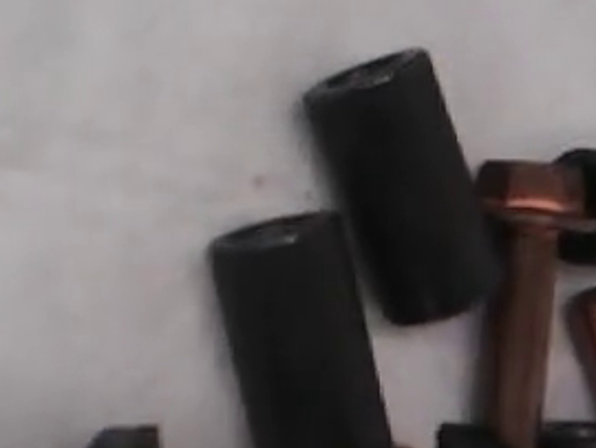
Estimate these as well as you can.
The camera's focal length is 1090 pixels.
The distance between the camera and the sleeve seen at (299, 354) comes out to 13 centimeters.
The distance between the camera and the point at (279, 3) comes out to 15 centimeters.
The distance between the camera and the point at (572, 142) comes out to 18 centimeters.
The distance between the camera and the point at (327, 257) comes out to 14 centimeters.
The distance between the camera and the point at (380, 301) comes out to 15 centimeters.
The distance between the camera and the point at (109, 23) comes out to 14 centimeters.
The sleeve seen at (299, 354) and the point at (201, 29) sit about 4 centimeters from each other.
